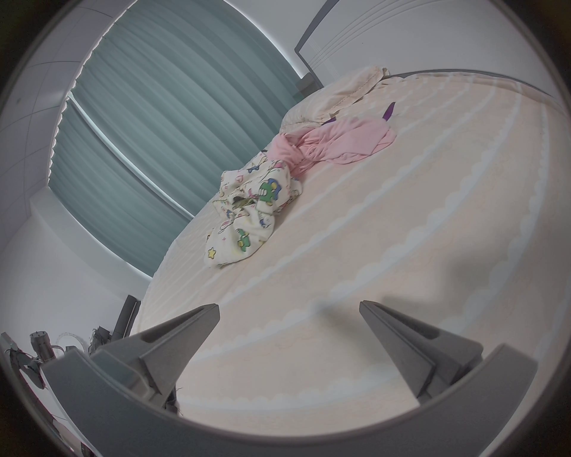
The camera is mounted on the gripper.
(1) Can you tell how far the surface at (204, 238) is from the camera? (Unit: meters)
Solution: 0.563 meters.
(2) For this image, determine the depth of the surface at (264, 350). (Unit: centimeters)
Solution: 14.0 centimeters.
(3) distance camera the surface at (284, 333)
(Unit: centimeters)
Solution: 14.0 centimeters.
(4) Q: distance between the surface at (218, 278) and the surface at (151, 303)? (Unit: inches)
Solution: 28.3 inches.
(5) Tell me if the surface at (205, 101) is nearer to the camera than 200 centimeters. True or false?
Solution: True.
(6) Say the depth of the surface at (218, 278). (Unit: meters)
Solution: 0.297 meters.
